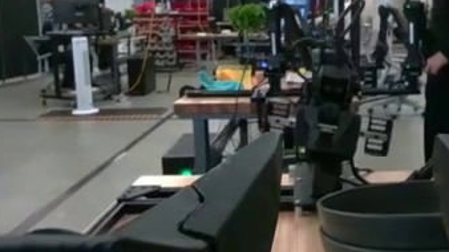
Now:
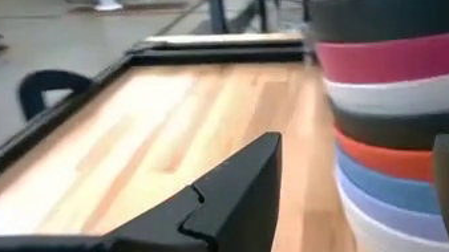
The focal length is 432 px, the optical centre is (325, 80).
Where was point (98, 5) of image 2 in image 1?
[75, 109]
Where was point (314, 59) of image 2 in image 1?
[303, 210]
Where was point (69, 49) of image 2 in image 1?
[40, 155]
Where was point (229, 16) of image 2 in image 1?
[212, 134]
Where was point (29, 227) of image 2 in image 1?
out of view
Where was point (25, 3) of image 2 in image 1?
out of view
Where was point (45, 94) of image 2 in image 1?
out of view
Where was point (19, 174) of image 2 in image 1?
out of view
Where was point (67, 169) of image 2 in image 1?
out of view
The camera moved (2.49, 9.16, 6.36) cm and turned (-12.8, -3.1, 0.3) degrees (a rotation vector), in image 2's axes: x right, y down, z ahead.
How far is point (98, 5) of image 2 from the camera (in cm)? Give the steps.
Match in image 1: (75, 109)
Lens distortion: small
Without the rotation = (75, 109) rotated by (12.8, 3.1, -0.3) degrees = (103, 14)
Parallax in y = 14 - 5 = 9 px, too small to triangulate
Estimated depth ~ 543.2 cm
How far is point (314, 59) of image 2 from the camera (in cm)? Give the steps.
Match in image 1: (303, 210)
Lens distortion: small
Without the rotation = (303, 210) rotated by (12.8, 3.1, -0.3) degrees = (327, 110)
Parallax in y = 110 - 59 = 51 px
Pixels from centre = 110 - 80 = 30 px
Depth = (focal length * move down - pixels from centre * move ahead) / parallax = (432 * 9.16 - 30 * 6.36) / 51 = (3957.12 - 190.8) / 51 = 3766.32 / 51 = 73.8 cm
